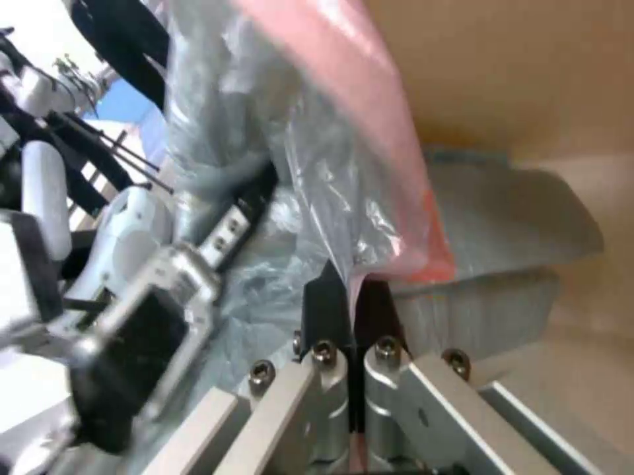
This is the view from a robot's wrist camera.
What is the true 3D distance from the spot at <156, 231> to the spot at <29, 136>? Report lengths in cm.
55.3 cm
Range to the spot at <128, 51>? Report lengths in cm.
170.3 cm
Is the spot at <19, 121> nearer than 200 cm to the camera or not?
yep
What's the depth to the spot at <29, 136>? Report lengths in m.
1.214 m
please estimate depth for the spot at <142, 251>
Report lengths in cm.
116.6 cm
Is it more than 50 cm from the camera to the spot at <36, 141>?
yep
